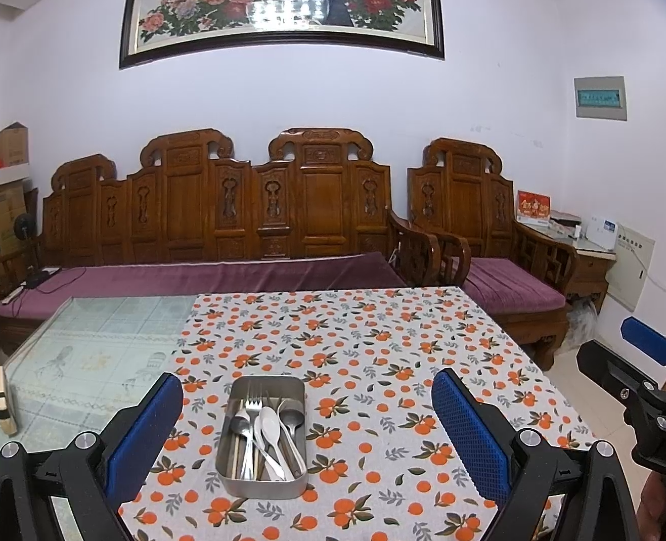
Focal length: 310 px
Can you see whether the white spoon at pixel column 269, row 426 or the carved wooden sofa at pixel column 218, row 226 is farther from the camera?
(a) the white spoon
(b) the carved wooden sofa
b

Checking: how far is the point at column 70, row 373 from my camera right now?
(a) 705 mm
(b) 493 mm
b

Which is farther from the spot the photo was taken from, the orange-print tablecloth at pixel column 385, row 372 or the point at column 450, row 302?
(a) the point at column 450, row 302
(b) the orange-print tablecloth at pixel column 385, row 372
a

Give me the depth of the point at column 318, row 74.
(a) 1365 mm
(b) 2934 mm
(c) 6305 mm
a

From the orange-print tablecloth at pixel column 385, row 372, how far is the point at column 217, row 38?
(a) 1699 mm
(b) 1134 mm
a

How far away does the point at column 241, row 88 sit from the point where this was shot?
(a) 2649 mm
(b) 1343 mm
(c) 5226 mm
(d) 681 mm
b

